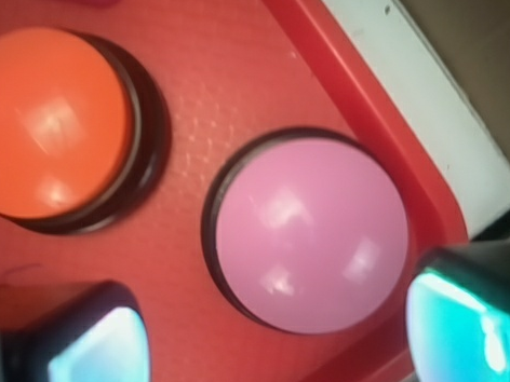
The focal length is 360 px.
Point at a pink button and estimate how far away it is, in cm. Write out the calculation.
Position in the image: (310, 229)
Edges: (203, 230), (407, 230)
Size in pixels = 407 − 203 = 204 px
Physical size ≈ 7.6 cm
Depth = focal length × physical size / size in pixels = 360 × 7.6 / 204 = 13.4 cm
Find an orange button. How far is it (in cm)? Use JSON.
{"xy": [40, 122], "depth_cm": 12.2}
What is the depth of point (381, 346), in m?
0.155
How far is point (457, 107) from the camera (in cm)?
17.7
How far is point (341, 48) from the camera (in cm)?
15.1
